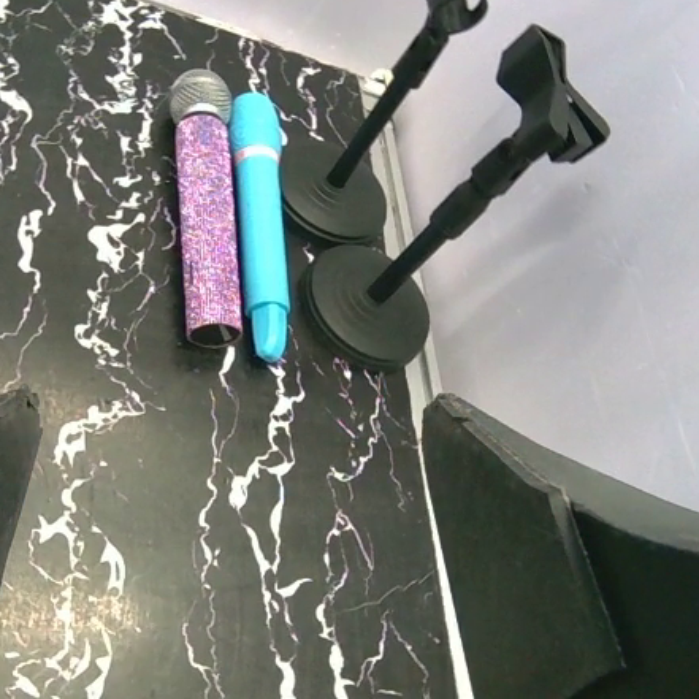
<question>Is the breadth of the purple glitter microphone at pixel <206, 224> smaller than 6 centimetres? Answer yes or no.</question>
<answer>yes</answer>
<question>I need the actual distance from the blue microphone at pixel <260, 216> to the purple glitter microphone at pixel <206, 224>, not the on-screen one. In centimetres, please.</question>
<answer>About 4.7 centimetres.</answer>
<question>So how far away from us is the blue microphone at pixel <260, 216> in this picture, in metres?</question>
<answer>Looks like 0.508 metres.</answer>
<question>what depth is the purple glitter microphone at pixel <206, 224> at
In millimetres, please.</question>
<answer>The purple glitter microphone at pixel <206, 224> sits about 483 millimetres away.</answer>
